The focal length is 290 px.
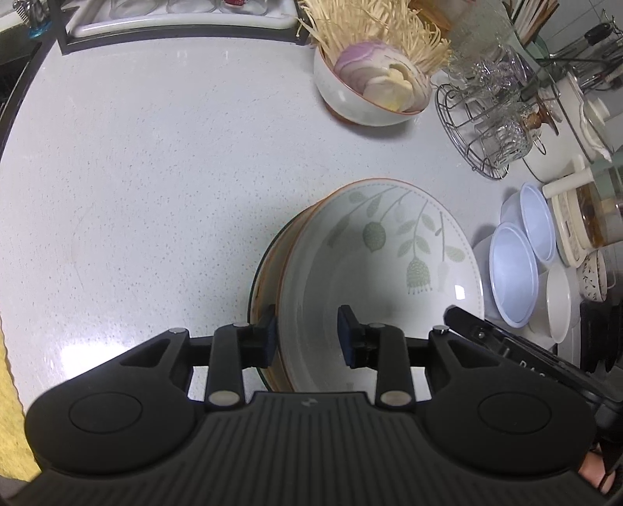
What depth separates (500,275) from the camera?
1.053 ft

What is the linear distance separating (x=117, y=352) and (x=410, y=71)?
0.991 feet

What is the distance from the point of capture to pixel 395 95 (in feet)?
0.674

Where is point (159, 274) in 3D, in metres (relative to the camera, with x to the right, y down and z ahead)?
(-0.107, 0.021, 0.187)

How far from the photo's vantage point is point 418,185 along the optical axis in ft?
0.971

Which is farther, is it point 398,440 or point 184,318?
point 184,318

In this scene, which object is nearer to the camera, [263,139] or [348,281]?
[348,281]

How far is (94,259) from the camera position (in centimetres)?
16.9

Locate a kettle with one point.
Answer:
(584, 117)

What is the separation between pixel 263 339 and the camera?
104 mm

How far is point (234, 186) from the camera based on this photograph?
22.2cm

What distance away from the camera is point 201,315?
0.191 m

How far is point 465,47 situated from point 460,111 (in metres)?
0.115

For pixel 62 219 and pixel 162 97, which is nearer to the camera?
pixel 62 219

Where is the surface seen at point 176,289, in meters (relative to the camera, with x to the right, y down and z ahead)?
(-0.094, 0.032, 0.189)

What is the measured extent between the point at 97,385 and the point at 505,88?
451 mm

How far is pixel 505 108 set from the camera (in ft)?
0.899

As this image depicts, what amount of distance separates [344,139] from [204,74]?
0.154 m
